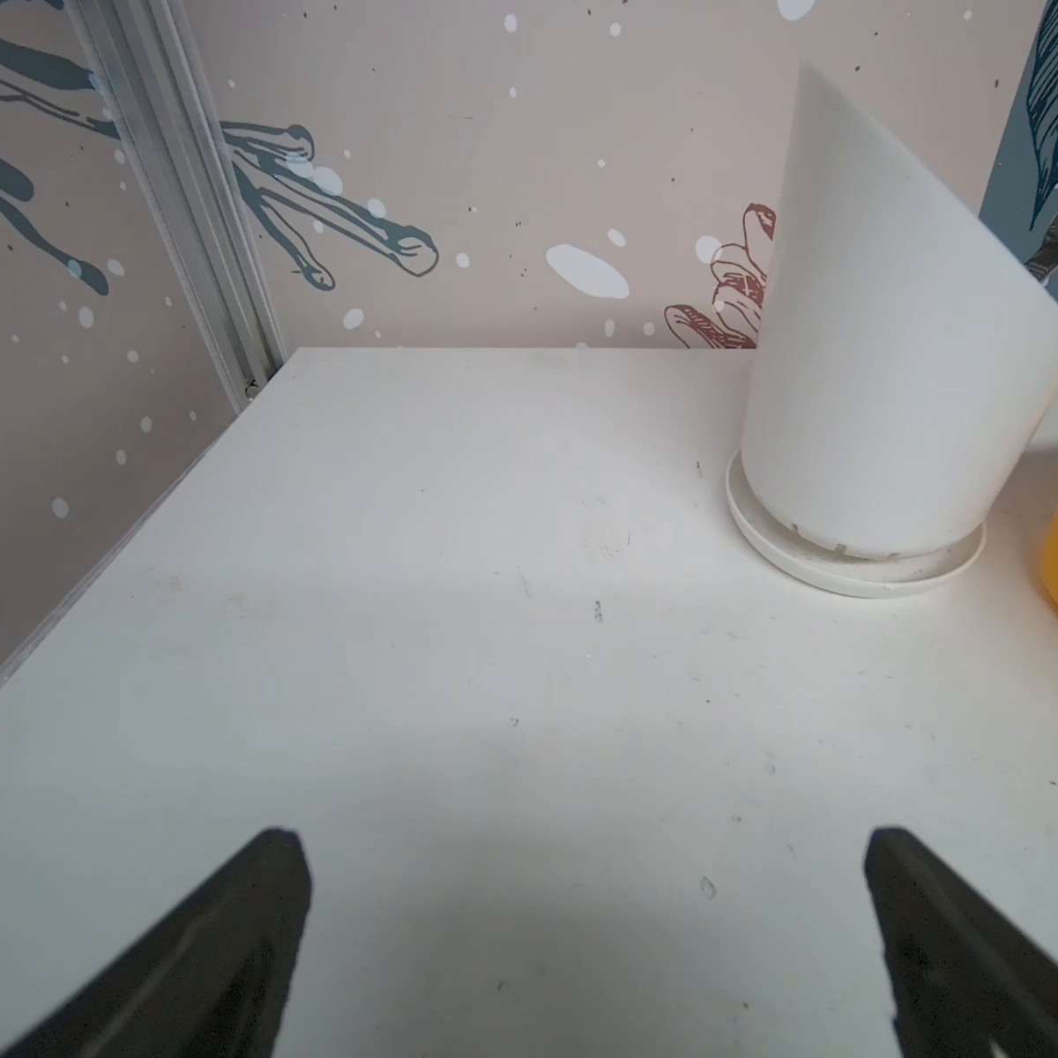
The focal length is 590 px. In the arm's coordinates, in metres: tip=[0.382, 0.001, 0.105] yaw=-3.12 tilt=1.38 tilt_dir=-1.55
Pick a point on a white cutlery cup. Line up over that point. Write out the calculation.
White cutlery cup: pixel (920, 350)
Spot straight below the gripper: (595, 1037)
Offset right in the picture ~ 0.105 m
Offset up in the picture ~ 0.135 m
Picture right, in the arm's axes = (cos(yaw), sin(yaw)) = (cos(-3.12), sin(-3.12)) = (-1.000, -0.022)
Picture up, in the arm's axes = (-sin(yaw), cos(yaw)) = (0.022, -1.000)
Move = offset right * picture right + offset up * picture up = 0.105 * (-1.000, -0.022) + 0.135 * (0.022, -1.000) = (-0.102, -0.137) m
New position = tip + move = (0.382, 0.001) + (-0.102, -0.137) = (0.280, -0.136) m
Length of the move = sqrt((-0.102)**2 + (-0.137)**2) = 0.171 m
Lined up already (within 0.02 m)? 0.171 >= 0.02, so no
